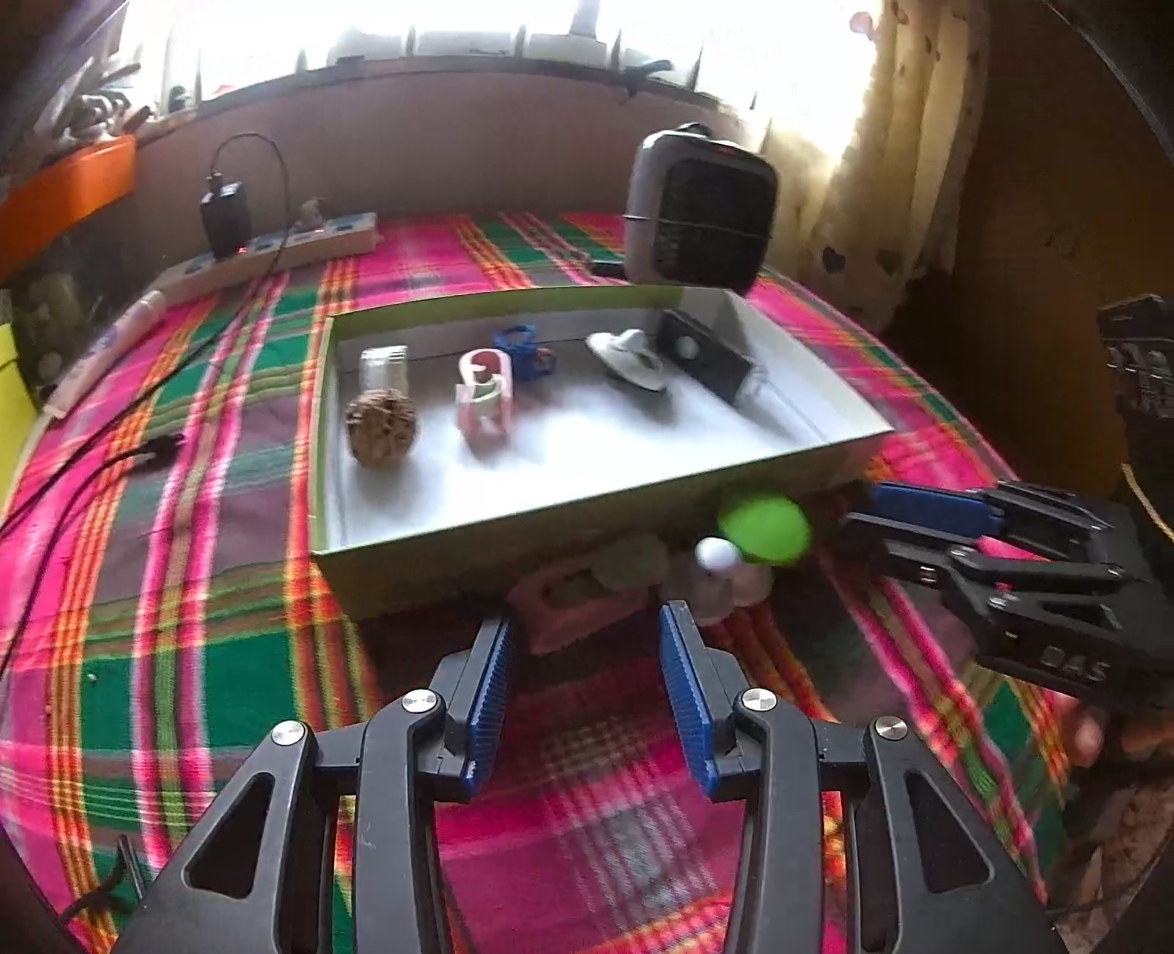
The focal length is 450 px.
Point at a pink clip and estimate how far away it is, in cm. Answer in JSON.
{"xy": [486, 376], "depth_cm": 19.7}
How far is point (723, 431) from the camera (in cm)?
21.5
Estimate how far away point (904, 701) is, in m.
0.129
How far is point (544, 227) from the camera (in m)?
0.436
